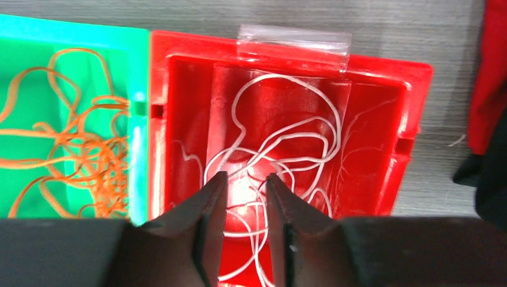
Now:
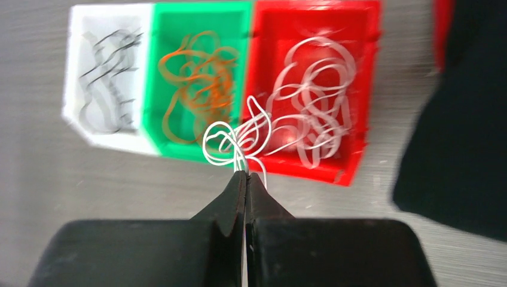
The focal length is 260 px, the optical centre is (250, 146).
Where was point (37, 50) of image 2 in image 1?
out of view
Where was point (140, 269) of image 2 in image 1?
on the gripper
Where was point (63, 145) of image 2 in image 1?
out of view
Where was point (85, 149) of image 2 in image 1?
out of view
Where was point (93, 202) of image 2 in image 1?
out of view
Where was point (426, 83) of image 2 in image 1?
[445, 156]
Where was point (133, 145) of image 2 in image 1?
out of view
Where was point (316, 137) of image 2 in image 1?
hidden
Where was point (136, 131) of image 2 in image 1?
out of view
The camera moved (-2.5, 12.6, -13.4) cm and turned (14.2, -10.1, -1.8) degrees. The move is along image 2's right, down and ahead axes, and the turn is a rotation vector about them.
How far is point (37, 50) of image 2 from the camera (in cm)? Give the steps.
Same point in image 1: out of view, so can't triangulate
Estimated depth ~ 44.0 cm
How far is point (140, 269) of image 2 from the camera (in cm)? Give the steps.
Same point in image 1: it moves with the camera, so can't triangulate
Estimated depth ~ 3.0 cm
